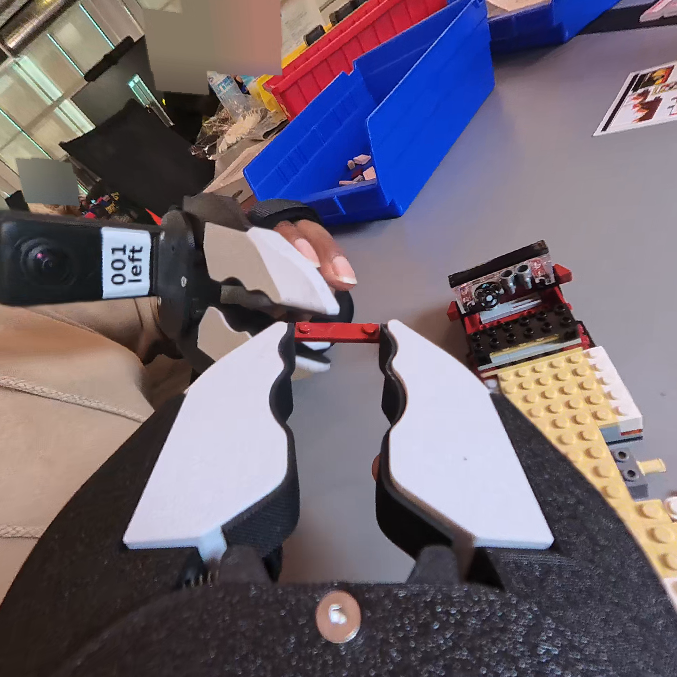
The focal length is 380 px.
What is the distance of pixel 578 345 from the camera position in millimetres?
184

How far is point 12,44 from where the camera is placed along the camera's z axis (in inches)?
189.75

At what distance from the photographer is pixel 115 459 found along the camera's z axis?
0.248 feet

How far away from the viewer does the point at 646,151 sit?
28.1cm

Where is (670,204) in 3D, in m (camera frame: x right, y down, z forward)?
(0.207, -0.083, 0.239)

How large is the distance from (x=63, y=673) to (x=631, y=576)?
78mm

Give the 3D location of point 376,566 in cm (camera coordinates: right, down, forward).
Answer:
(1.9, 11.3, 18.4)

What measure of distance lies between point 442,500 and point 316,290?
96mm

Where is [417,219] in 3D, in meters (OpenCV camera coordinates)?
(0.080, -0.121, 0.390)

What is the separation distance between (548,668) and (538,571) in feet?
0.05

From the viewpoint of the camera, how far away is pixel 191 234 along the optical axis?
0.20 m

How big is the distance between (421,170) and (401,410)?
0.39 meters

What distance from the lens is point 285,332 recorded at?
0.392 feet

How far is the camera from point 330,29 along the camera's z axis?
90.2 centimetres

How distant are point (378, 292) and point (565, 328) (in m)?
0.18

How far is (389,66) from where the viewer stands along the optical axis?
0.56 m

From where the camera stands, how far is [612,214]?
0.26 m

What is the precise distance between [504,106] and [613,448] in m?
0.44
